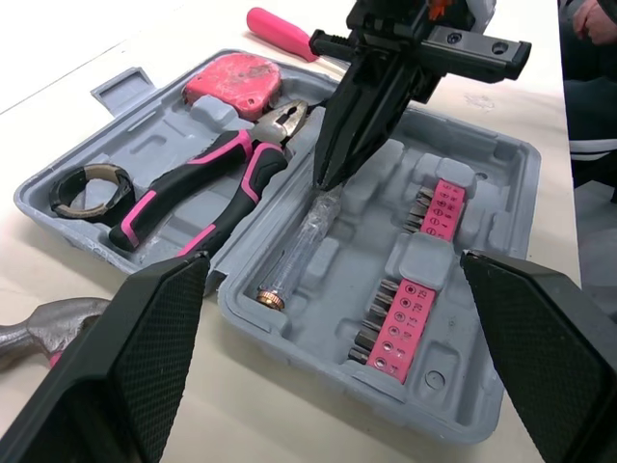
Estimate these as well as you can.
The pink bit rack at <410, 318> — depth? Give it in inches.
6.3 inches

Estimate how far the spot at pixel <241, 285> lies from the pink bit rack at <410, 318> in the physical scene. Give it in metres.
0.074 metres

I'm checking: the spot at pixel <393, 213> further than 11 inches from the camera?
no

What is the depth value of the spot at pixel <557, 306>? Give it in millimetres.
65 millimetres

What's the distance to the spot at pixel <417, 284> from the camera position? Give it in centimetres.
17.1 centimetres

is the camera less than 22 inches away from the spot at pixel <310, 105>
yes

